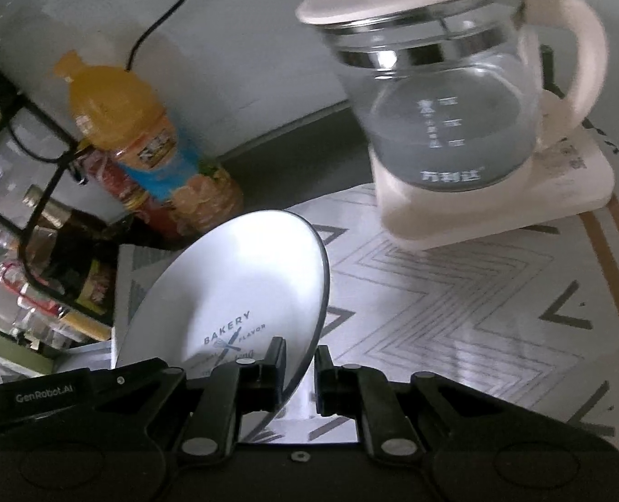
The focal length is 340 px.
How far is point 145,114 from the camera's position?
11.74 inches

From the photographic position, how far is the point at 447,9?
13.2 centimetres

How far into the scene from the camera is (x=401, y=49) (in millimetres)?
162

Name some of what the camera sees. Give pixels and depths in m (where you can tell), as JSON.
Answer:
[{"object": "glass kettle", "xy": [450, 104]}, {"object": "dark bottle", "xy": [67, 250], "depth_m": 0.350}, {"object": "plate", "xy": [245, 282], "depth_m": 0.206}]

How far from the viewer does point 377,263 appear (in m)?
0.301

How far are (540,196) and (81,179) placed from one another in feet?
1.730

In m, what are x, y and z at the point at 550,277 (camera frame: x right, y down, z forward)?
(0.193, 0.018, 0.221)

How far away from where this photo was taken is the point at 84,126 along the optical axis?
0.277 meters

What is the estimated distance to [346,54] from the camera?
191 millimetres

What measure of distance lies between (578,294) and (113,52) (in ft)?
1.673

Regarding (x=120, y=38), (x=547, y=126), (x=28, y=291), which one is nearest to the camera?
(x=547, y=126)

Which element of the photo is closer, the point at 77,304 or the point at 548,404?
the point at 548,404

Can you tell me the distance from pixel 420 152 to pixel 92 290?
39.2cm

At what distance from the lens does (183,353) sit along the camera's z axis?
0.646 feet

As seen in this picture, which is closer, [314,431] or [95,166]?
[314,431]

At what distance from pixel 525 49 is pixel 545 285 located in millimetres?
176

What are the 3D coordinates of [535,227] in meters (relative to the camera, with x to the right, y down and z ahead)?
(0.196, -0.023, 0.247)

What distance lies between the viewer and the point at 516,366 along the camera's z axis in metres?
0.202
